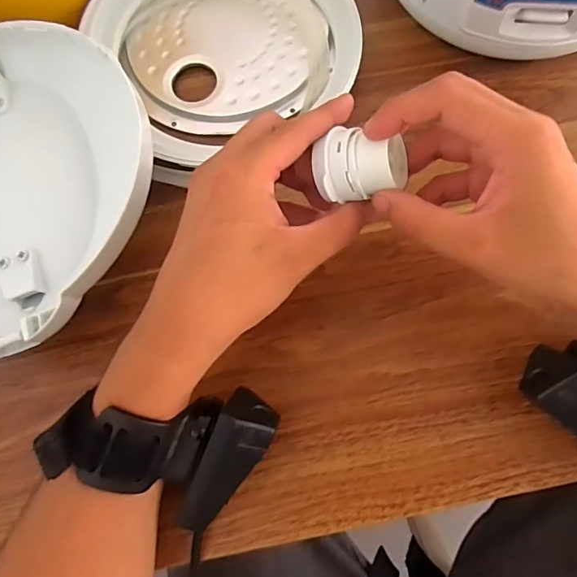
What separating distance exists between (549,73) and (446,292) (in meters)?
0.189

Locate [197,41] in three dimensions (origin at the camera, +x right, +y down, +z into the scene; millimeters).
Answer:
(-70, -191, 364)

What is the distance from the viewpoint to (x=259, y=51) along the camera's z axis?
35.8cm

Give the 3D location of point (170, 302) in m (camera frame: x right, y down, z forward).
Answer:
(-0.053, 0.006, 0.222)

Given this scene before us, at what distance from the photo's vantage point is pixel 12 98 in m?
0.332

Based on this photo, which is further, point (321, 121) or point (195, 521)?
point (195, 521)

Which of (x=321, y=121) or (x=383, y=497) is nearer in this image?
(x=321, y=121)

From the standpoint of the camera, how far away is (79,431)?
0.225 metres

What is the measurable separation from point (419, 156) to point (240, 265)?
11.4 cm

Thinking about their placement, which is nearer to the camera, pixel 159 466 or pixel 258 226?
pixel 258 226

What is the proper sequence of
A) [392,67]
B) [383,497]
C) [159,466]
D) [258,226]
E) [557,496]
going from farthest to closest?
[557,496] → [392,67] → [383,497] → [159,466] → [258,226]

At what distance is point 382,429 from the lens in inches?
11.52

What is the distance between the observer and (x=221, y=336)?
229mm

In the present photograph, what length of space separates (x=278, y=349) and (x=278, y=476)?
7.3 cm

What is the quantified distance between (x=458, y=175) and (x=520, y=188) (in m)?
0.056

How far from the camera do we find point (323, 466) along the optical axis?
0.292 meters

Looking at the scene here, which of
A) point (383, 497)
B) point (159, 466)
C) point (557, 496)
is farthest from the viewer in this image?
point (557, 496)

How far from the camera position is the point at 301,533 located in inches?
11.22

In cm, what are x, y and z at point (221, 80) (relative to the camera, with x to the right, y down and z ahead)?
(-5.0, -15.6, 35.5)

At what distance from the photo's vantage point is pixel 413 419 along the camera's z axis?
0.959ft

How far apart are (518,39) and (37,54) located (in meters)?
0.319

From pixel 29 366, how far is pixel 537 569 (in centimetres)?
44.6

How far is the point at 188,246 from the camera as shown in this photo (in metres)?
0.223
